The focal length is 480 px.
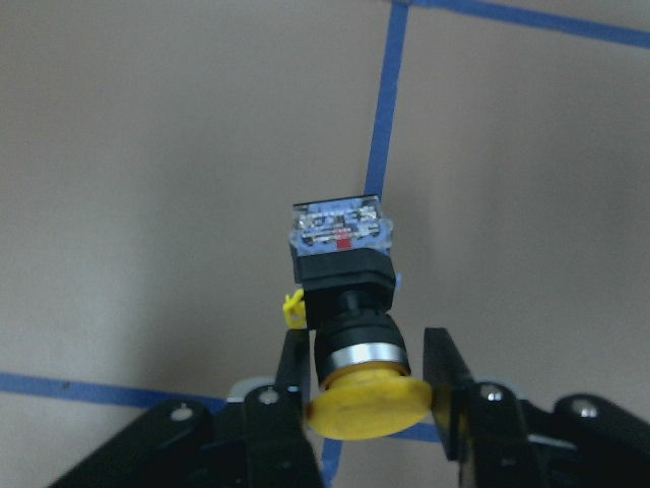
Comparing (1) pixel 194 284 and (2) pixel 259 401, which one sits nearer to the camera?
(2) pixel 259 401

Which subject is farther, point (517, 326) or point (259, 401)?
point (517, 326)

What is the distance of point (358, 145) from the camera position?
259 millimetres

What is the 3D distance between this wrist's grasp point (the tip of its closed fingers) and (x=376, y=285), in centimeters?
2.5

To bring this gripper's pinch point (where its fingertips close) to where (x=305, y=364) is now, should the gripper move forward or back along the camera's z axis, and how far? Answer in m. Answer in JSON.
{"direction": "back", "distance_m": 0.026}

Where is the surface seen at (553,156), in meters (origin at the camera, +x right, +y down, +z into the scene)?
(0.122, -0.048, 0.264)

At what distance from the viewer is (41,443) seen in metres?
0.237

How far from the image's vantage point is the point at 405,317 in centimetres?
25.2

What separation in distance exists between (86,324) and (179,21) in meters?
0.170

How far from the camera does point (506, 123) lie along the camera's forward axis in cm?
26.5

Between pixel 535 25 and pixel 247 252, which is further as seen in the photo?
pixel 535 25

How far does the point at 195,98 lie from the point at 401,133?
11.4cm

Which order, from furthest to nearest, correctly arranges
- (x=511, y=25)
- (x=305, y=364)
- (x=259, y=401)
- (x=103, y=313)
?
1. (x=511, y=25)
2. (x=103, y=313)
3. (x=305, y=364)
4. (x=259, y=401)

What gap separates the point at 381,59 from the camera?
0.265m

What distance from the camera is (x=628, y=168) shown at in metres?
0.265

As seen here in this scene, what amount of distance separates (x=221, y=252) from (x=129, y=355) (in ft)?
0.229

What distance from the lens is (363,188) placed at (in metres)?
0.257

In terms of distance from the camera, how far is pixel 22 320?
0.242m

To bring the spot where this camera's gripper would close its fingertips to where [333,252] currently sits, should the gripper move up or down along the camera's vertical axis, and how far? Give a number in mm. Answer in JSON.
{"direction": "up", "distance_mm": 35}

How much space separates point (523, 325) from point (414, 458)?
0.292ft

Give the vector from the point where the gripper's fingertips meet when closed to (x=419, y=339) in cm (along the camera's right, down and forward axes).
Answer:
(3.4, 1.3, 9.2)

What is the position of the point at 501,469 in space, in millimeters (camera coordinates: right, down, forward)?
(28, 38, 79)

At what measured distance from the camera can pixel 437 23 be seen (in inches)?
10.59

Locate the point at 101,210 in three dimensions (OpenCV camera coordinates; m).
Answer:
(-0.122, -0.016, 0.249)

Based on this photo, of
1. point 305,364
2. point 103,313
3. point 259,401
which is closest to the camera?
point 259,401

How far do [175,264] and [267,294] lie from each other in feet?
0.166

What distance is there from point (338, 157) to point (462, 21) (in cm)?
10.7
